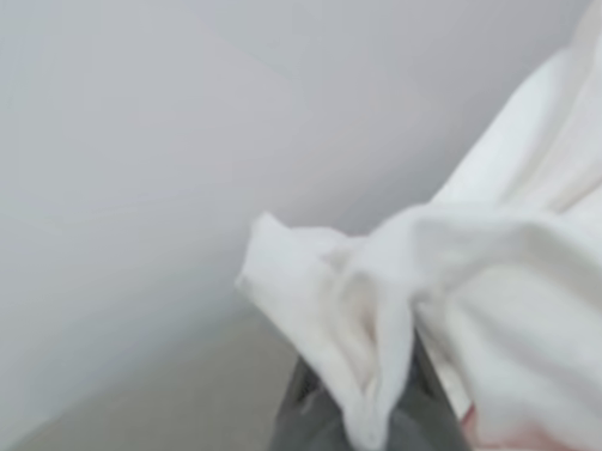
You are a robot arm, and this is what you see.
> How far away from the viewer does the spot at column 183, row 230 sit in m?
0.473 m
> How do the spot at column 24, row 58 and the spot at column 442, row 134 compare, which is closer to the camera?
the spot at column 24, row 58
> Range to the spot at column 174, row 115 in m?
0.408 m
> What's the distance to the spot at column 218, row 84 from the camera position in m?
0.401 m
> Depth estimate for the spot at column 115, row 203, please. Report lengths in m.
0.442 m
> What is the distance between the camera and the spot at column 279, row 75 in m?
0.409 m
